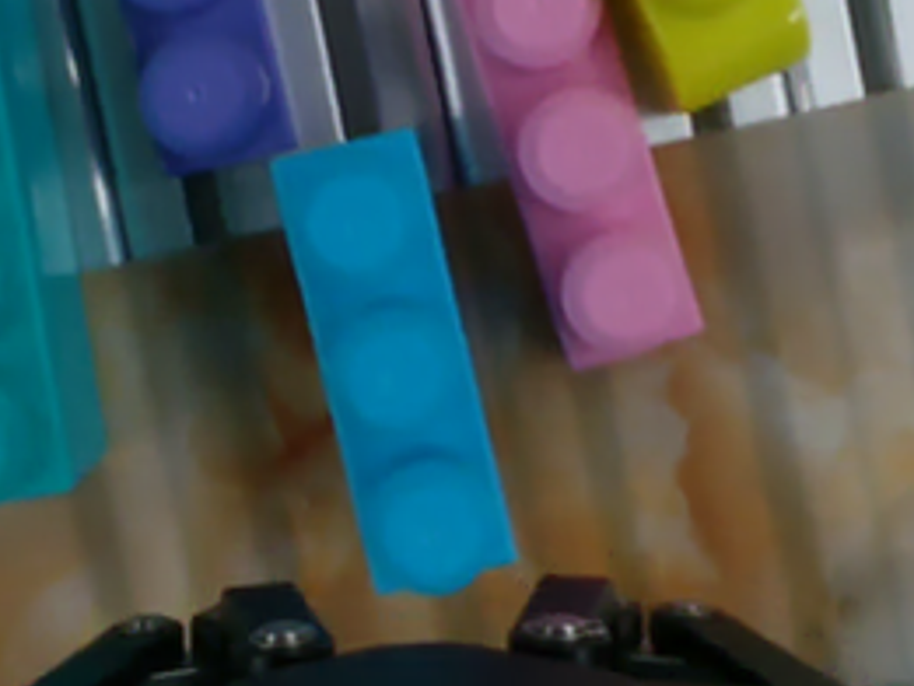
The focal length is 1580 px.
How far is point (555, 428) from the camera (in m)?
0.371
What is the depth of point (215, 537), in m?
0.373
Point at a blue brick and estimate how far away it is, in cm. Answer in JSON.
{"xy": [351, 187], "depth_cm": 31.4}
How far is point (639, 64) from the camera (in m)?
0.360
